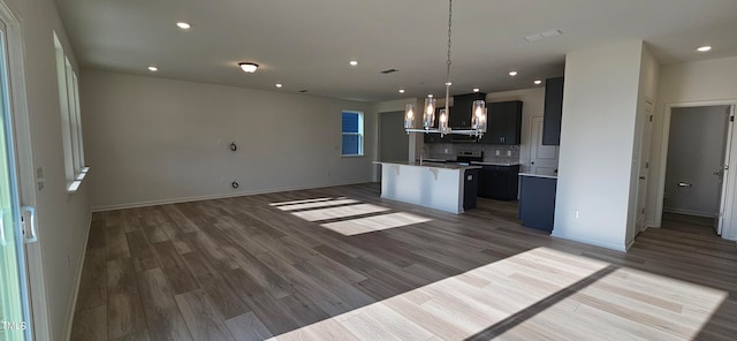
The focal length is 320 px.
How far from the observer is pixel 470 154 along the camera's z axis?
26.7ft

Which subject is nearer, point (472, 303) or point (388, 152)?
point (472, 303)

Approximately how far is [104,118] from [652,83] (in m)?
8.65

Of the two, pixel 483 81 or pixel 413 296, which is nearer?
pixel 413 296

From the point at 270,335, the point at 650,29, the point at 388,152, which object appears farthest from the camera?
the point at 388,152

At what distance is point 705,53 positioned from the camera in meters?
4.14

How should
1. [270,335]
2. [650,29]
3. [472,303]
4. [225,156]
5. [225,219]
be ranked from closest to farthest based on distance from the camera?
[270,335] → [472,303] → [650,29] → [225,219] → [225,156]

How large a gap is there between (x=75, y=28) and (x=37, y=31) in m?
1.83

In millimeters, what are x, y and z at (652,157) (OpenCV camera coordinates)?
(4425, -206, 5012)

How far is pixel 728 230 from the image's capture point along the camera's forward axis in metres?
4.54

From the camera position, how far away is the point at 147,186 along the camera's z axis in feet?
20.3

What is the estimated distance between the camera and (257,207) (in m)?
6.12

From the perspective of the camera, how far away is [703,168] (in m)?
5.82

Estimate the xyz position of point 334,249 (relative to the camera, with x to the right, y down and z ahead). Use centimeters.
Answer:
(-41, 95, 388)

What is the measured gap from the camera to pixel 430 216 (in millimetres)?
5660

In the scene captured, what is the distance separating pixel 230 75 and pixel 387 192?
3994 mm

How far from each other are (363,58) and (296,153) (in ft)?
14.1

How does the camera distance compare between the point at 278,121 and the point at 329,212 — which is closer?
the point at 329,212

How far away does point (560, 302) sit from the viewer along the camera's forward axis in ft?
8.73

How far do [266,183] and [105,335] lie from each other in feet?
18.9

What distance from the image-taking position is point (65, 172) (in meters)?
2.85

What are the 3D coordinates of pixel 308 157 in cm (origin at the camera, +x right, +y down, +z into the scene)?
(-160, -35, 853)

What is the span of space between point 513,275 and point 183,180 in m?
6.30
